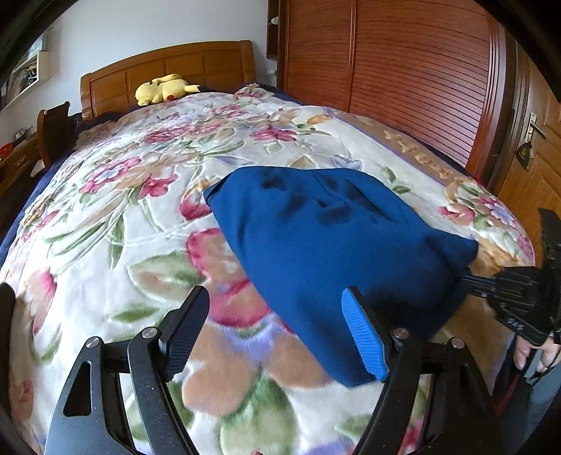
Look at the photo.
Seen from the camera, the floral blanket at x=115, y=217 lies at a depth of 0.321 metres.
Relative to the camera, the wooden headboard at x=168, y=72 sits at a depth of 1.113 metres.
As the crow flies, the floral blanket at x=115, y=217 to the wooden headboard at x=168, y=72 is 1.489 metres.
